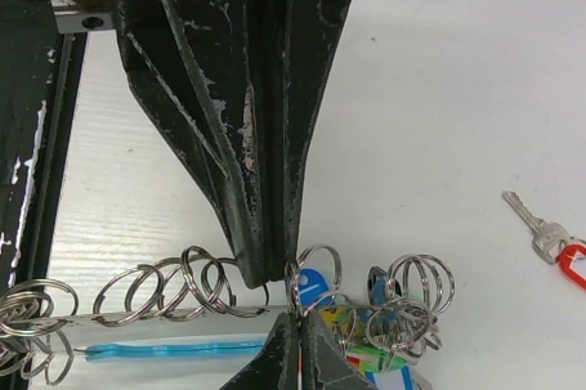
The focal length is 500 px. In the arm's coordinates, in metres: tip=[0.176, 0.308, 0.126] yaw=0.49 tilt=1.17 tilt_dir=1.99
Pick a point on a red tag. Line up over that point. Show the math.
Red tag: pixel (581, 264)
Going straight down, the gripper lands at: (264, 359)
Offset right in the image ≈ 0.190 m
Offset up in the image ≈ 0.059 m
Image right, in the arm's axes = (cos(yaw), sin(yaw)) = (cos(0.49), sin(0.49)) = (0.882, 0.471)
Image up, in the arm's axes = (-sin(yaw), cos(yaw)) = (-0.471, 0.882)
Move = offset right × image right + offset up × image up = 0.190 × (0.882, 0.471) + 0.059 × (-0.471, 0.882) = (0.140, 0.142) m
New position = tip + move = (0.176, 0.308) + (0.140, 0.142) = (0.316, 0.450) m
Distance to move = √(0.140² + 0.142²) = 0.199 m
Lined up already (within 0.02 m)? 0.199 ≥ 0.02, so no
